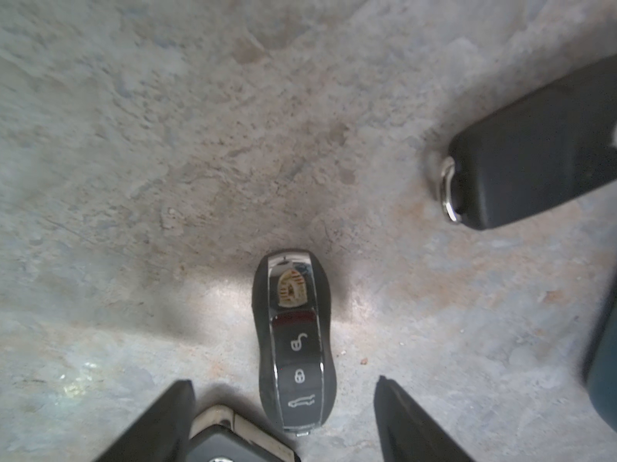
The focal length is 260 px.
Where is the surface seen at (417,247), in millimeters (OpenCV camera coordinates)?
(41, 6, 102)

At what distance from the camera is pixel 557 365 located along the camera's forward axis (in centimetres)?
13.8

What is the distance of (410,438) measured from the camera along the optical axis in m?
0.067

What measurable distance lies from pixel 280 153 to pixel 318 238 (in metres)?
0.031

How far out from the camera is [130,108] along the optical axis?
7.1 cm

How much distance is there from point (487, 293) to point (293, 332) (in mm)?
85

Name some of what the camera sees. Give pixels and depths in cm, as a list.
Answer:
- VW flip key (241, 439): 10.6 cm

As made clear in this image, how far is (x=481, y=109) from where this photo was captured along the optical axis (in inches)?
3.48

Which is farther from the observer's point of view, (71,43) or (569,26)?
(569,26)

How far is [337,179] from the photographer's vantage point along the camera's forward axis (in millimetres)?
88

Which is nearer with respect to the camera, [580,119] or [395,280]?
[580,119]

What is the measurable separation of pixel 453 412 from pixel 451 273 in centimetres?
8.2

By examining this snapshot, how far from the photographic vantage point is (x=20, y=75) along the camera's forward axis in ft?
0.211

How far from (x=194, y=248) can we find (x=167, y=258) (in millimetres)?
10

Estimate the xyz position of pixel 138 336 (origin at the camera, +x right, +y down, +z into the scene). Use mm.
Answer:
(-68, 40, 96)

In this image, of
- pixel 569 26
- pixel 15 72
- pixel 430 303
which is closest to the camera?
pixel 15 72

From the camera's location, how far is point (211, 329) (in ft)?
0.329

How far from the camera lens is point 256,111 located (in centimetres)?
7.7
